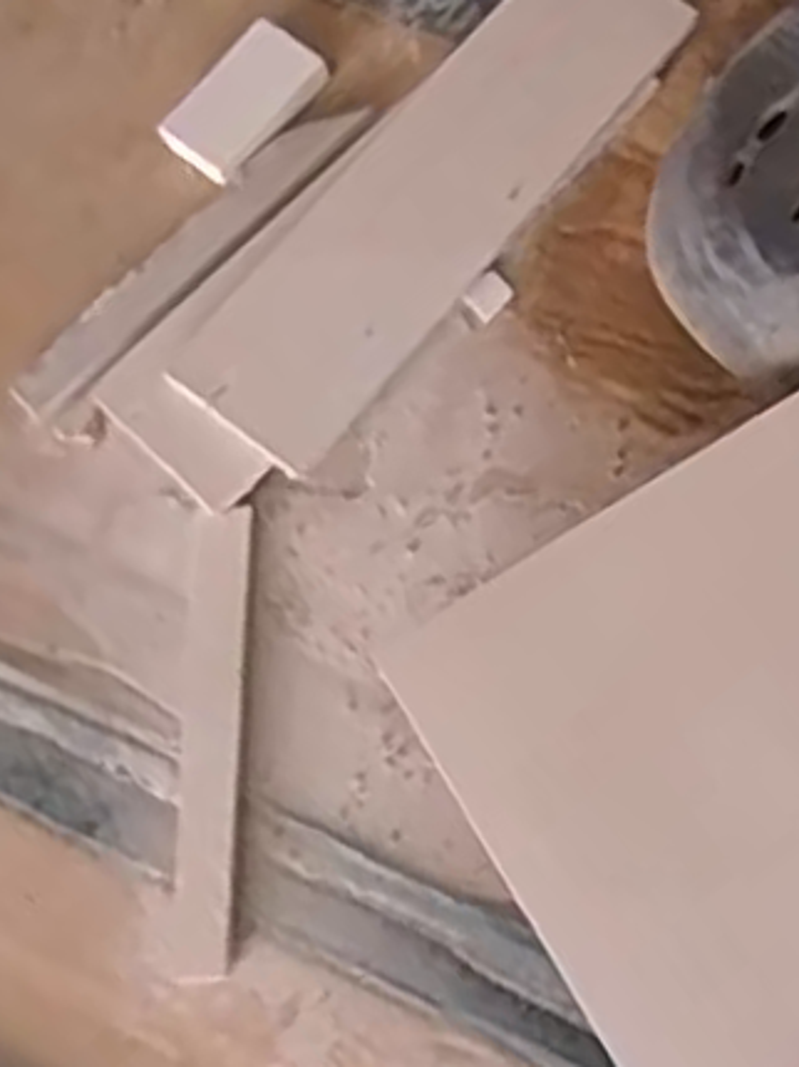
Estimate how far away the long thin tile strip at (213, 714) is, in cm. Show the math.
Endpoints: (220, 514), (195, 980)
True span ~ 15.9 cm
Span in pixels = sqrt((220 - 195)**2 + (980 - 514)**2) = 467 px
Focal length ~ 1400 px
Depth = focal length * true span / span in pixels = 1400 * 15.9 / 467 = 47.7 cm
